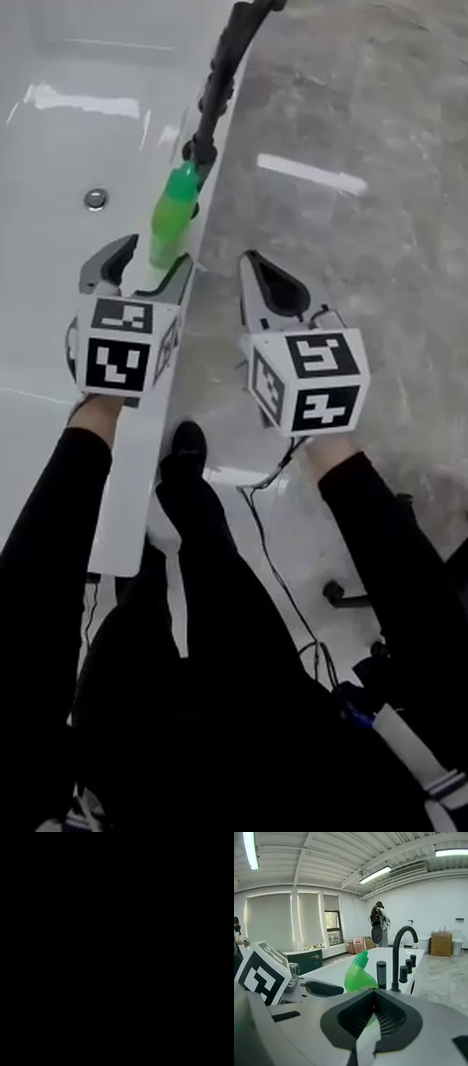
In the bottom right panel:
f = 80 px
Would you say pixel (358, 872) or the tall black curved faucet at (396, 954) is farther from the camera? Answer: Pixel (358, 872)
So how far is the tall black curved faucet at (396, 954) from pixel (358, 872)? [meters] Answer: About 2.56 m
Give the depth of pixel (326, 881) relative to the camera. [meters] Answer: About 2.55 m
